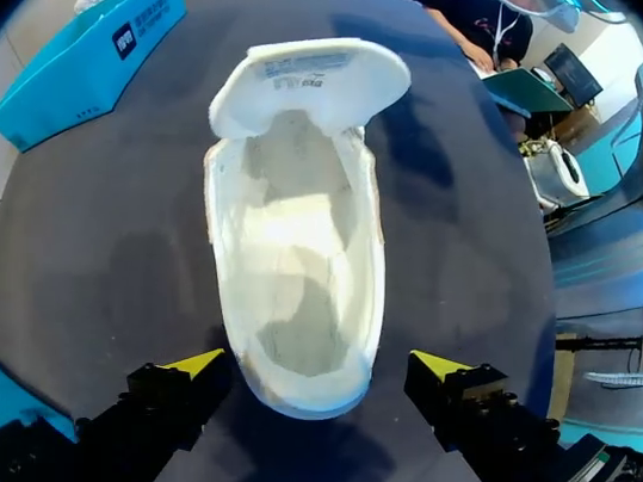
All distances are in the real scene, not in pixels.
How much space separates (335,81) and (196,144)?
0.20 meters

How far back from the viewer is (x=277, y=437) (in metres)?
0.16

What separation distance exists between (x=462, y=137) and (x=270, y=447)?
0.42m

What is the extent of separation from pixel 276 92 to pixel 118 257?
0.21m

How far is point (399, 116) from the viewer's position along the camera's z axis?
27.8 cm

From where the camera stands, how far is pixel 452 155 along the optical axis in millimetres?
273

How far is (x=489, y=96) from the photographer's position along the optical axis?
35.0 cm

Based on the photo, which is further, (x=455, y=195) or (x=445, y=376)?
(x=455, y=195)

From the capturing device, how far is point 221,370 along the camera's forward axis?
9.1cm

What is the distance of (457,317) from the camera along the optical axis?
0.700 feet

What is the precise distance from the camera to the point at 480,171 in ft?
0.90

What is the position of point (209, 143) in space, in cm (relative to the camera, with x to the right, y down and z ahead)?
(-11.6, -10.3, 23.2)

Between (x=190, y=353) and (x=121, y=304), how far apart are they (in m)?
0.09

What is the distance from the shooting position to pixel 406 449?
0.555 ft

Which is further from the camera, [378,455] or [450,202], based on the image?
[450,202]

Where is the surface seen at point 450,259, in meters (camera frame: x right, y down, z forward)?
(0.130, 0.017, 0.230)

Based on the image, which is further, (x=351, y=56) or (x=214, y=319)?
(x=214, y=319)

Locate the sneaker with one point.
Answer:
(298,242)
